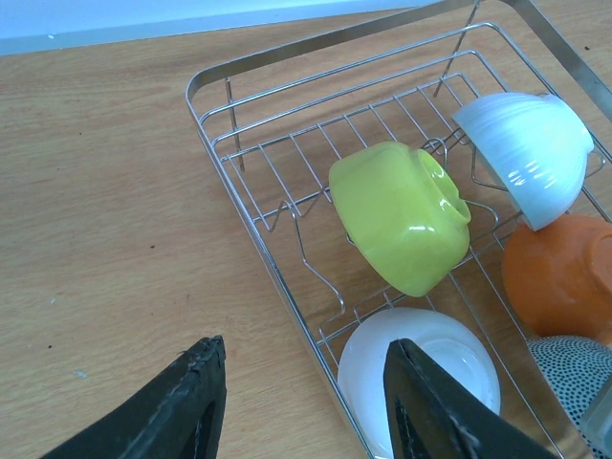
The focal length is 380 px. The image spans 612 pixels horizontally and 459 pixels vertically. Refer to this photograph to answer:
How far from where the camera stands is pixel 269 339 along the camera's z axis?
0.300 meters

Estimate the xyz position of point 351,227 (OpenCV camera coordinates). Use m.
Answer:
(0.029, 0.000, 0.228)

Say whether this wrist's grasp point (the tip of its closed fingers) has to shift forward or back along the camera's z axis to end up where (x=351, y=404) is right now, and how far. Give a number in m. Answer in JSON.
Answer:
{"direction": "forward", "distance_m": 0.143}

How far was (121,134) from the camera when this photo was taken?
0.344m

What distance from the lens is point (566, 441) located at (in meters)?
0.305

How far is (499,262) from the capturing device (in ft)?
1.163

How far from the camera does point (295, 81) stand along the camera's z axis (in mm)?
387

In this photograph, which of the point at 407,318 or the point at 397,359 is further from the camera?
the point at 407,318

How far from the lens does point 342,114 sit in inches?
15.34

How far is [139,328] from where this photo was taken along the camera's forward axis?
288 mm

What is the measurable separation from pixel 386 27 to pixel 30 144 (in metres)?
0.319

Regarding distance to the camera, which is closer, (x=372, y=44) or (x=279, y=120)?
(x=279, y=120)

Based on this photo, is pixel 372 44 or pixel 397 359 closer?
pixel 397 359

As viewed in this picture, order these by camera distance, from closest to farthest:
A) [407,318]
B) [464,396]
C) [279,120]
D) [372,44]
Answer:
[464,396] < [407,318] < [279,120] < [372,44]

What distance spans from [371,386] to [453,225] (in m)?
0.112

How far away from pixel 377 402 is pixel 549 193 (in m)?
0.194

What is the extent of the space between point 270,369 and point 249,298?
0.058 metres

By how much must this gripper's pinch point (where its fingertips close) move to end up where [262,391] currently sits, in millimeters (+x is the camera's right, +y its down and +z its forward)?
(-32, 92, 190)

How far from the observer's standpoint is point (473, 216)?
14.54 inches

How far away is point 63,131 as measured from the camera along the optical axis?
13.26 inches

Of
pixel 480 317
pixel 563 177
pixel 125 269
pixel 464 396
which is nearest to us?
pixel 464 396

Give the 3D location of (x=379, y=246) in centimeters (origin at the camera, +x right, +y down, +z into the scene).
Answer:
(4.6, 1.2, 22.7)

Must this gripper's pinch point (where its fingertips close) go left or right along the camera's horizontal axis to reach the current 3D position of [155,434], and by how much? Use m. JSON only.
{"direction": "left", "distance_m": 0.024}

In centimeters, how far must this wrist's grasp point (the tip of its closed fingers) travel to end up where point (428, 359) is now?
3.1

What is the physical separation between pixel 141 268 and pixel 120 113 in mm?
154

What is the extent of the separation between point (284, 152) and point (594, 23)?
1.583ft

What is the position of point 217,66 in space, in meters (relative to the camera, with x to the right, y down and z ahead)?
(-0.055, -0.104, 0.241)
